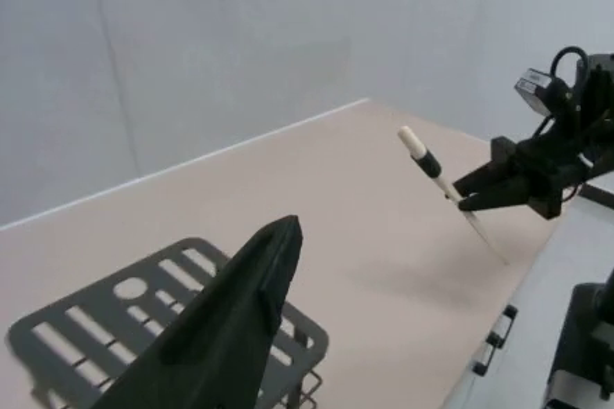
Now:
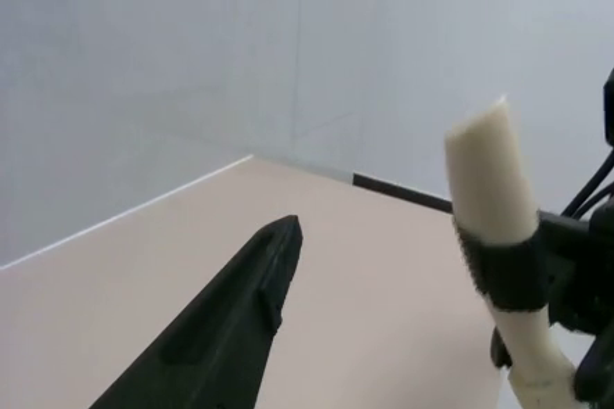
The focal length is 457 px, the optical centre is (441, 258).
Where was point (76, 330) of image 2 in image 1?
[262, 193]
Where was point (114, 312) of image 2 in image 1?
[283, 187]
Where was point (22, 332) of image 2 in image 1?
[234, 188]
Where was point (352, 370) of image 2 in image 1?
[430, 246]
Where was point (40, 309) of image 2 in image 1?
[242, 178]
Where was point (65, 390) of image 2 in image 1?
[258, 221]
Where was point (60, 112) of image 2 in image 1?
[262, 52]
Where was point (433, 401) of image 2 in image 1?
[482, 274]
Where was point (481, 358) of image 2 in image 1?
[526, 259]
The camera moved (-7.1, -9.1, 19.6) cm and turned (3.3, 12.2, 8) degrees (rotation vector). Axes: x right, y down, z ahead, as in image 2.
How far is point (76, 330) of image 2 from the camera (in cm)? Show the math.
Same point in image 1: (262, 193)
Lens distortion: small
Without the rotation = (262, 193) rotated by (-3.3, -12.2, -8) degrees = (132, 249)
Parallax in y = 249 − 330 = -81 px
Pixels from centre = 249 − 258 = -9 px
Depth = (focal length × move down − pixels from centre × move ahead) / parallax = (457 × (-9.1) − (-9) × 19.6) / (-81) = (-4158.7 − (-176.4)) / (-81) = -3982.3 / (-81) = 49.2 cm
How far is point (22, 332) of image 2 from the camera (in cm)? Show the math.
Same point in image 1: (234, 188)
Lens distortion: small
Without the rotation = (234, 188) rotated by (-3.3, -12.2, -8) degrees = (97, 248)
Parallax in y = 248 − 332 = -84 px
Pixels from centre = 248 − 258 = -10 px
Depth = (focal length × move down − pixels from centre × move ahead) / parallax = (457 × (-9.1) − (-10) × 19.6) / (-84) = (-4158.7 − (-196)) / (-84) = -3962.7 / (-84) = 47.2 cm
